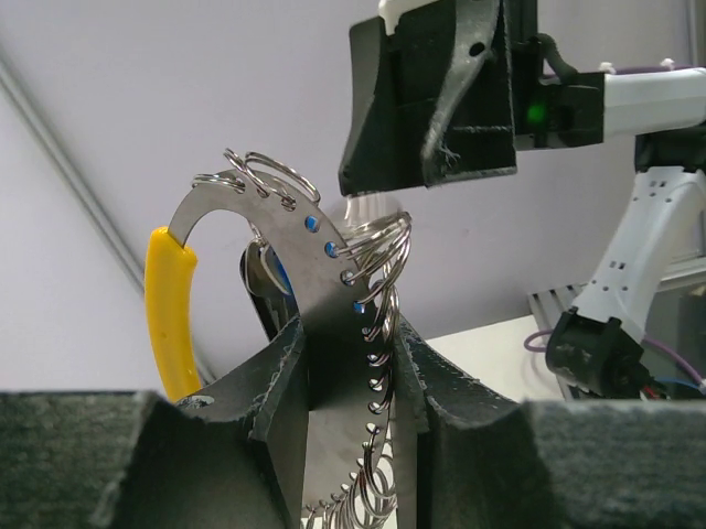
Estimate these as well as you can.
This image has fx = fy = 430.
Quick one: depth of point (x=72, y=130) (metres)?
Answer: 0.772 m
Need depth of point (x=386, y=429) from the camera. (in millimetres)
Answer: 118 mm
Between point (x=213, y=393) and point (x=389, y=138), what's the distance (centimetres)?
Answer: 20.3 cm
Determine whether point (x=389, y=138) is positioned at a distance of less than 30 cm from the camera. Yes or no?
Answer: Yes
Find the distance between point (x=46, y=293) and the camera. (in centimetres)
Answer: 71.7 cm
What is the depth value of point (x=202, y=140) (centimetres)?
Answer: 73.3 cm
